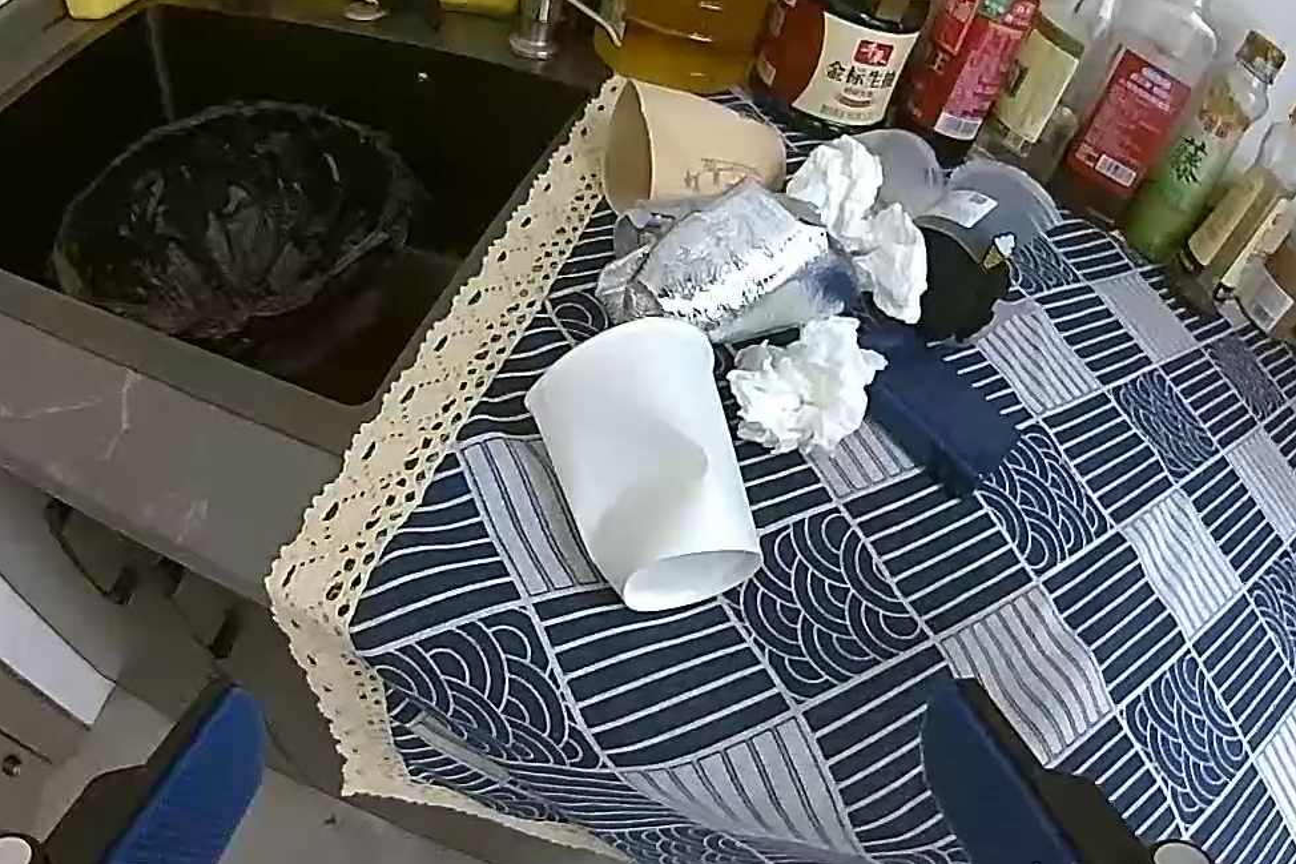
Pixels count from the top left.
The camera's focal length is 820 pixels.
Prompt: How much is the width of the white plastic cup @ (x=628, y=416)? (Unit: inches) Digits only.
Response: 2.5

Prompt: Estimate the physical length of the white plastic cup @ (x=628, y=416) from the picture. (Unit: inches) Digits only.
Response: 4.2

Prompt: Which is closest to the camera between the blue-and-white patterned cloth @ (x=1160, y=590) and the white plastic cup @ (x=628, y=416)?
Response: white plastic cup

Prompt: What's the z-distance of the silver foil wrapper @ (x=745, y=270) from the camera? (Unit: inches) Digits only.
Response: 12.2

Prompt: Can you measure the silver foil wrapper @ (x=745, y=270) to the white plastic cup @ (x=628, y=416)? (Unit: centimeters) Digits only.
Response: 7.7

